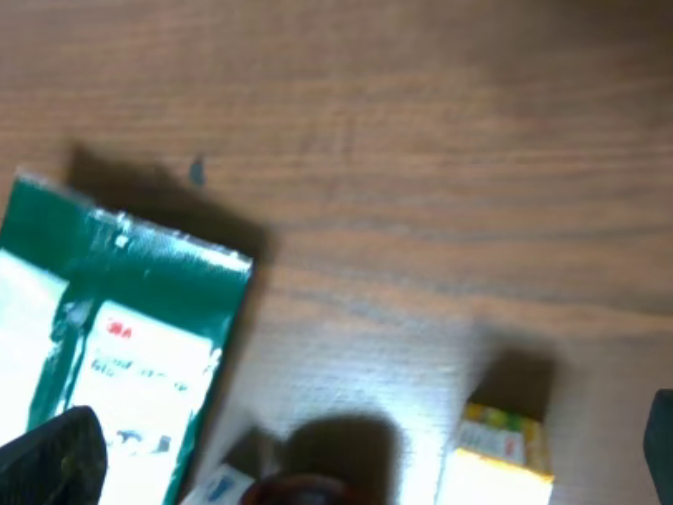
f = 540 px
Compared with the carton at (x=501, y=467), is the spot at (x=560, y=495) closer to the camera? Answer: No.
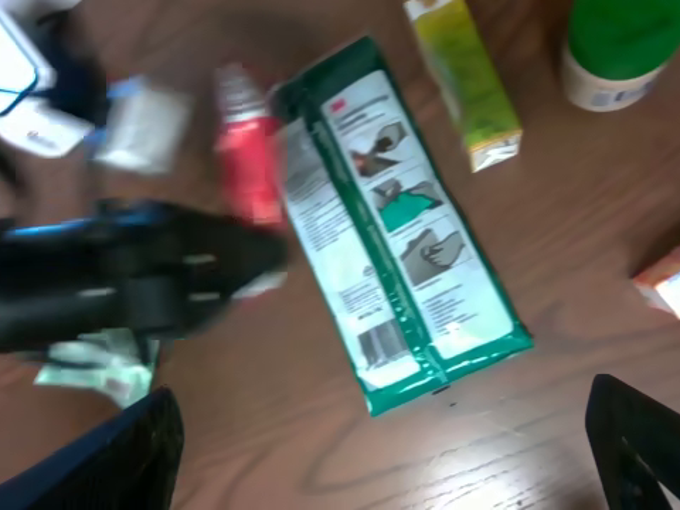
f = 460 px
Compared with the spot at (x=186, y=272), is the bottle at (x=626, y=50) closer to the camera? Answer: No.
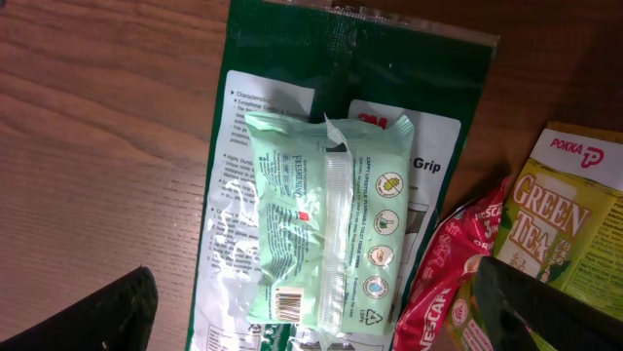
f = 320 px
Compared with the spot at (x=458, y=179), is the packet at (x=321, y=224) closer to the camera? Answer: Yes.
